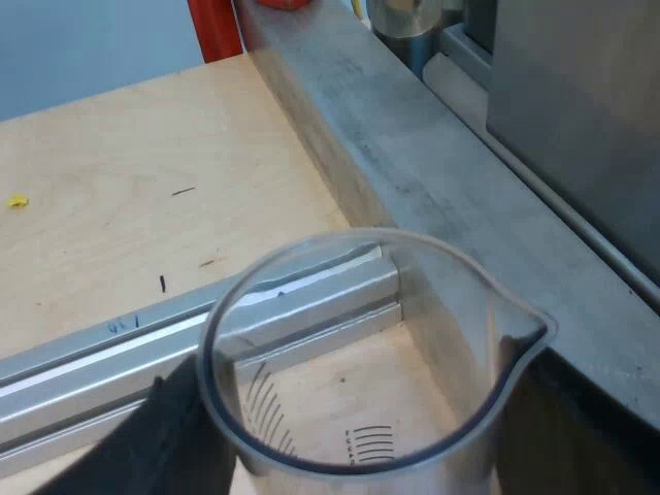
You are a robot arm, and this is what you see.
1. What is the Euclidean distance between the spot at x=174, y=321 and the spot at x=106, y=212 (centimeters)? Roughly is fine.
~12 centimeters
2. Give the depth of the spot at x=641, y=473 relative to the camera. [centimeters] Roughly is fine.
~7 centimeters
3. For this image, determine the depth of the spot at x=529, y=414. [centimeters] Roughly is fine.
~9 centimeters
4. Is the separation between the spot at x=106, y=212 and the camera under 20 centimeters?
no
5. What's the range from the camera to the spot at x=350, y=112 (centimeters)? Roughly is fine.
~28 centimeters
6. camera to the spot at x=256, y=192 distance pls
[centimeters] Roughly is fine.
~33 centimeters
